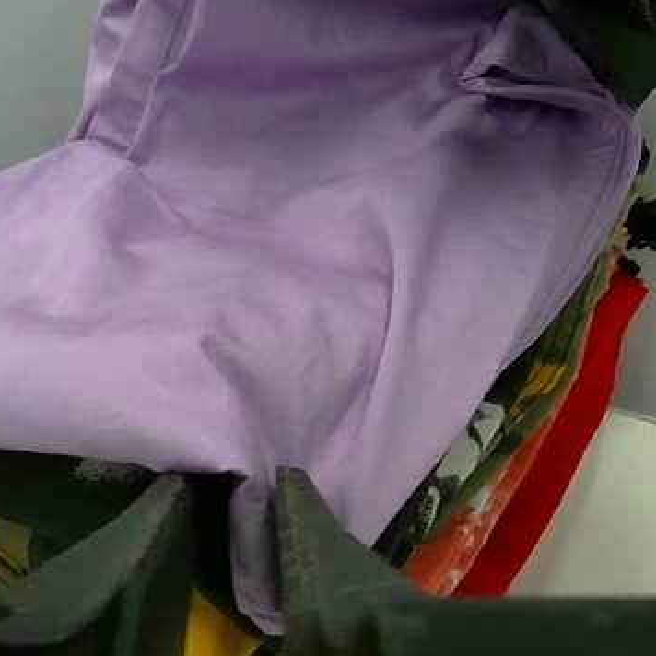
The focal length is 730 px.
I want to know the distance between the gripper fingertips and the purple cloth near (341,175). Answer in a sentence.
The straight-line distance between the gripper tips and the purple cloth is 11.9 cm.
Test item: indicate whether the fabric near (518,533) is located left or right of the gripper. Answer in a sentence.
In this image, the fabric near (518,533) sits on the gripper's right.
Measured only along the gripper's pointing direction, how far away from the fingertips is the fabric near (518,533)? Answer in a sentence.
For the fingertips to be even with the fabric near (518,533), the arm must advance 6.2 cm.
